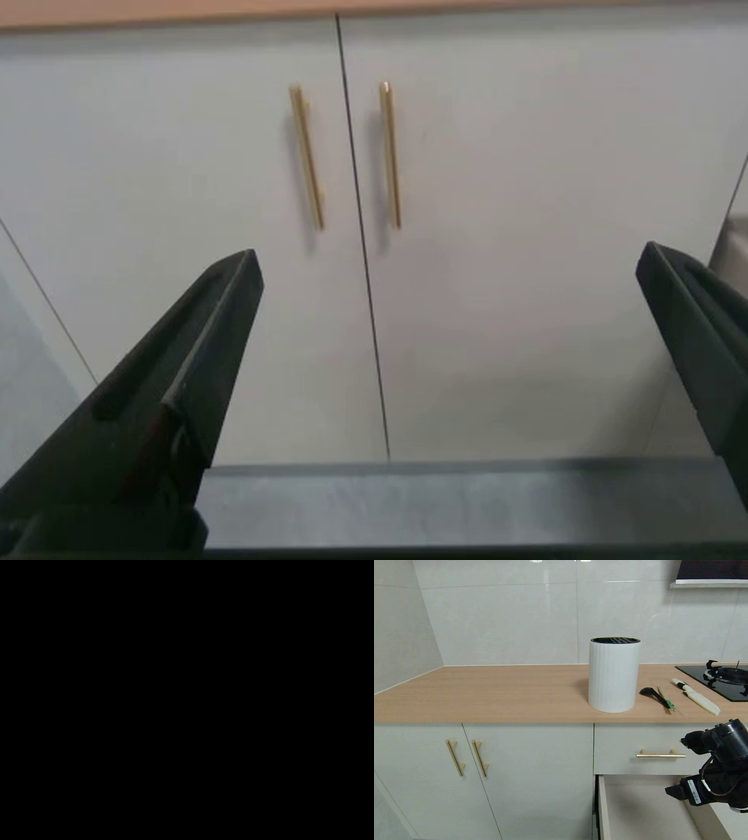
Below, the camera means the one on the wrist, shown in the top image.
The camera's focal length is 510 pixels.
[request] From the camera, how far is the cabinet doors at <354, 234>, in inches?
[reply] About 22.1in.
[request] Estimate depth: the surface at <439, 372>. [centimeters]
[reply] About 68.5cm.
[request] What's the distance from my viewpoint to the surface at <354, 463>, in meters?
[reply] About 0.818m.
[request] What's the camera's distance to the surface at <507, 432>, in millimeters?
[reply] About 756mm.
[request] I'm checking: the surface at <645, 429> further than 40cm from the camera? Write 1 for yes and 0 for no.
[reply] 1
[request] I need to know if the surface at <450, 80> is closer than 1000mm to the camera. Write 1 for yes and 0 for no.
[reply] 1
